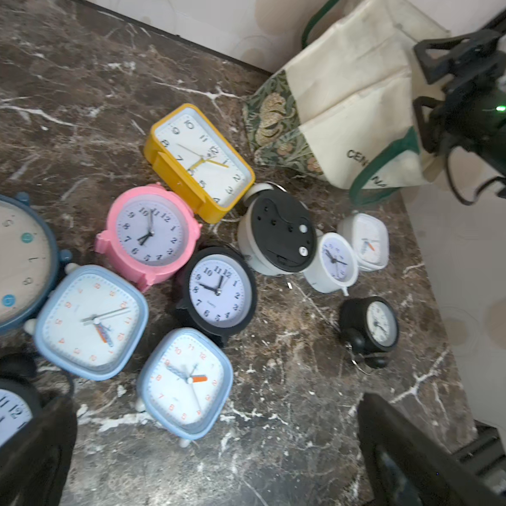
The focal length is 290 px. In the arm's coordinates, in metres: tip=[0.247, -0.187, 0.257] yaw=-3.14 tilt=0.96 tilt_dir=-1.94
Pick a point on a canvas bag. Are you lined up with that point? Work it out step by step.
Canvas bag: pixel (328, 116)
Going straight down, the gripper lands at: (106, 390)
Error right in the image: about 0.245 m
Error up in the image: about 0.344 m
Image right, in the arm's axes = (cos(yaw), sin(yaw)) = (cos(-3.14), sin(-3.14)) = (-1.000, -0.002)
Image up, in the arm's axes = (-sin(yaw), cos(yaw)) = (0.002, -1.000)
Move = error right * image right + error up * image up = 0.245 * (-1.000, -0.002) + 0.344 * (0.002, -1.000) = (-0.244, -0.344) m
Goal = tip + move = (0.247, -0.187) + (-0.244, -0.344) = (0.003, -0.531) m
Distance to move = sqrt((-0.244)^2 + (-0.344)^2) = 0.422 m
Lined up (within 0.02 m)? 0.422 >= 0.02, so no
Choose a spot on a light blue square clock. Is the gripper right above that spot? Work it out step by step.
Light blue square clock: pixel (187, 375)
Going straight down, the gripper lands at: (106, 390)
Error right in the image: about 0.078 m
Error up in the image: about 0.014 m
Image right, in the arm's axes = (cos(yaw), sin(yaw)) = (cos(-3.14), sin(-3.14)) = (-1.000, -0.002)
Image up, in the arm's axes = (-sin(yaw), cos(yaw)) = (0.002, -1.000)
Move = error right * image right + error up * image up = 0.078 * (-1.000, -0.002) + 0.014 * (0.002, -1.000) = (-0.078, -0.014) m
Goal = tip + move = (0.247, -0.187) + (-0.078, -0.014) = (0.169, -0.201) m
Distance to move = sqrt((-0.078)^2 + (-0.014)^2) = 0.079 m
Lined up (within 0.02 m)? 0.079 >= 0.02, so no
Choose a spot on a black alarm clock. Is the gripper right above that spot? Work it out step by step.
Black alarm clock: pixel (215, 290)
Going straight down, the gripper lands at: (106, 390)
Error right in the image: about 0.110 m
Error up in the image: about 0.106 m
Image right, in the arm's axes = (cos(yaw), sin(yaw)) = (cos(-3.14), sin(-3.14)) = (-1.000, -0.002)
Image up, in the arm's axes = (-sin(yaw), cos(yaw)) = (0.002, -1.000)
Move = error right * image right + error up * image up = 0.110 * (-1.000, -0.002) + 0.106 * (0.002, -1.000) = (-0.110, -0.106) m
Goal = tip + move = (0.247, -0.187) + (-0.110, -0.106) = (0.137, -0.293) m
Distance to move = sqrt((-0.110)^2 + (-0.106)^2) = 0.153 m
Lined up (within 0.02 m)? 0.153 >= 0.02, so no
